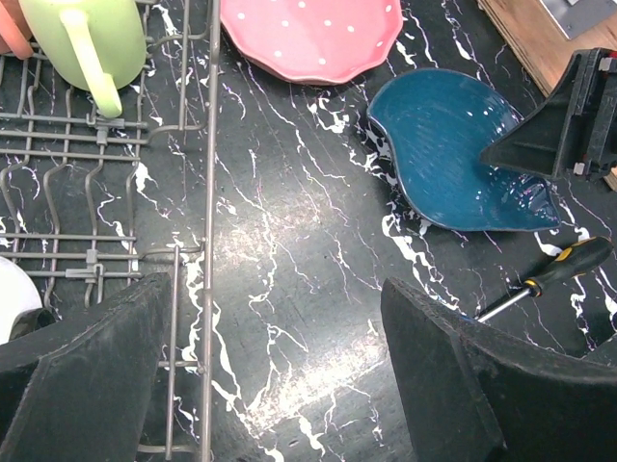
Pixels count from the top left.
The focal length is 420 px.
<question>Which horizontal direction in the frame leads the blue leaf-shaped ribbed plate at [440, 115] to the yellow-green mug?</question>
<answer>left</answer>
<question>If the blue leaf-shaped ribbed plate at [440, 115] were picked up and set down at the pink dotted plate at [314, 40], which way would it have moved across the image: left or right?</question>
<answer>left</answer>
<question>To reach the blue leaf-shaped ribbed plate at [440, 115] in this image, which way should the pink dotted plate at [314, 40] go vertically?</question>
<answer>down</answer>
